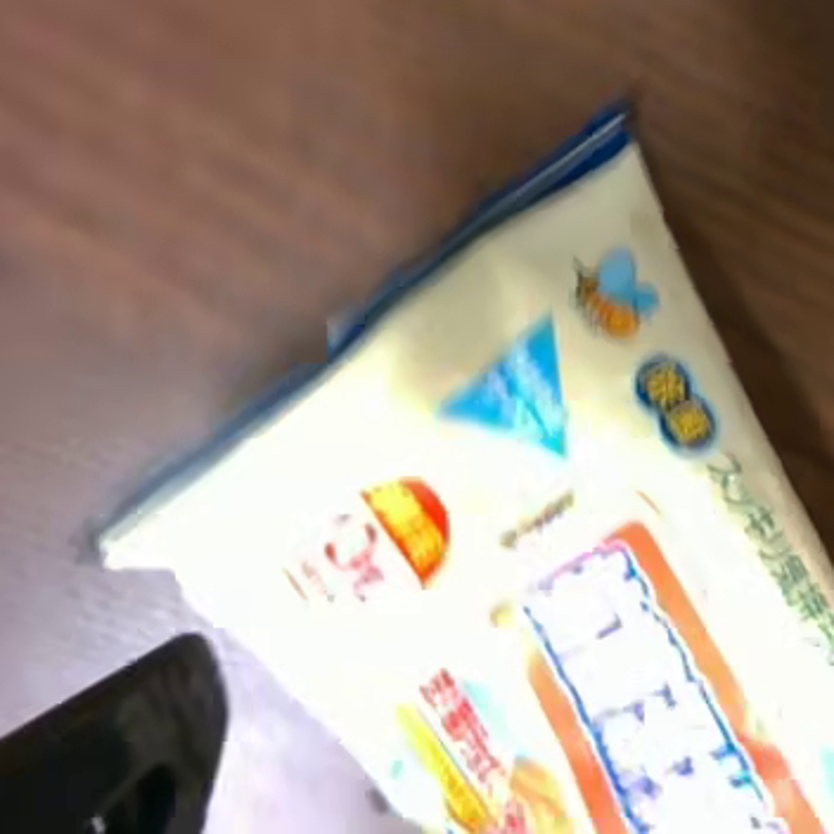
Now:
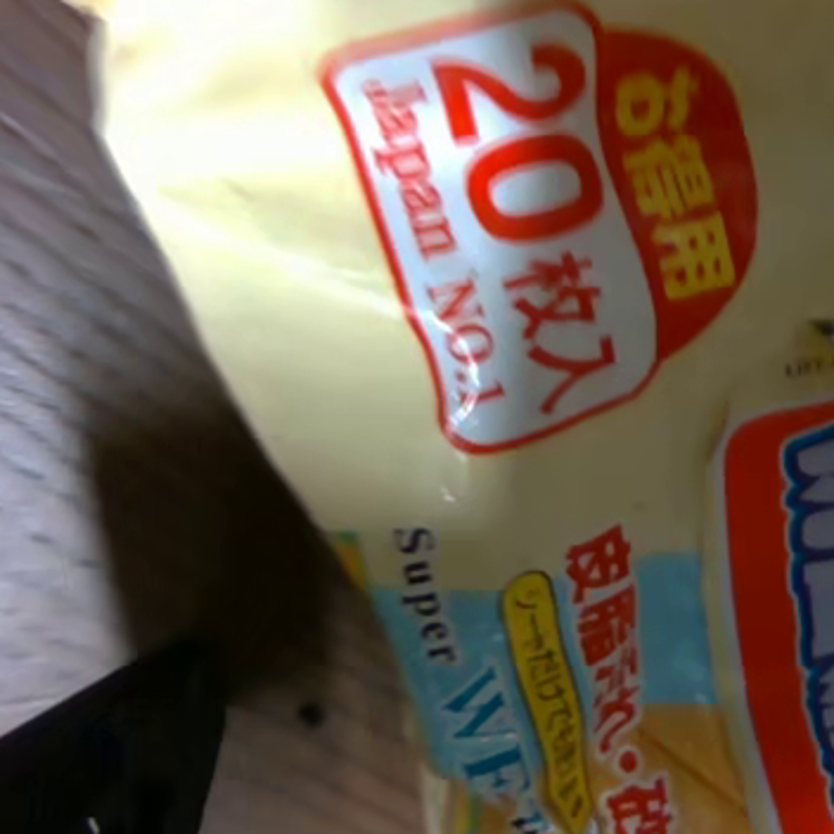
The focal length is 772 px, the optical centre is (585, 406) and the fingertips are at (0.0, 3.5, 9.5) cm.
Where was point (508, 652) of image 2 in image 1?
[407, 744]
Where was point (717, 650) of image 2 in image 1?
[533, 726]
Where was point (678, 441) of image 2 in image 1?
[465, 629]
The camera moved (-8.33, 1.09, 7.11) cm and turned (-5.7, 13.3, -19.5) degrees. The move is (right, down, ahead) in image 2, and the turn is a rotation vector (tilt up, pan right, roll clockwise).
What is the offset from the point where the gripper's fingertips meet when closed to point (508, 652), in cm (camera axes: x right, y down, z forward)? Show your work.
In image 1: (407, 744)
Lens distortion: small
With the camera's turn undone = (407, 744) rotated by (5.7, -13.3, 19.5) degrees = (116, 572)
Shift in x = 116 - 508 = -392 px
Pixels from centre = 116 - 585 = -469 px
Depth = (focal length × move right - pixels from centre × move ahead) / shift = (772 × (-8.33) - (-469) × 7.11) / (-392) = (-6430.76 - (-3334.59)) / (-392) = -3096.17 / (-392) = 7.9 cm
Right of the camera = (x - centre x) × depth / focal length = (508 - 585) × 7.9 / 772 = -0.8 cm
Down from the camera = (y - centre y) × depth / focal length = (652 - 406) × 7.9 / 772 = 2.5 cm
Offset = (right, down, depth) - fingertips = (-0.8, 2.5, 7.9) - (0.0, 3.5, 9.5) = (-0.8, -1.0, -1.6) cm
Between the fingers? maybe
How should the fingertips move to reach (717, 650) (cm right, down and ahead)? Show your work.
In image 1: (533, 726)
Lens distortion: small
With the camera's turn undone = (533, 726) rotated by (5.7, -13.3, 19.5) degrees = (259, 589)
Shift in x = 259 - 717 = -458 px
Pixels from centre = 259 - 585 = -326 px
Depth = (focal length × move right - pixels from centre × move ahead) / shift = (772 × (-8.33) - (-326) × 7.11) / (-458) = (-6430.76 - (-2317.86)) / (-458) = -4112.9 / (-458) = 9.0 cm
Right of the camera = (x - centre x) × depth / focal length = (717 - 585) × 9.0 / 772 = 1.5 cm
Down from the camera = (y - centre y) × depth / focal length = (650 - 406) × 9.0 / 772 = 2.8 cm
Offset = (right, down, depth) - fingertips = (1.5, 2.8, 9.0) - (0.0, 3.5, 9.5) = (1.5, -0.7, -0.5) cm
Between the fingers? yes
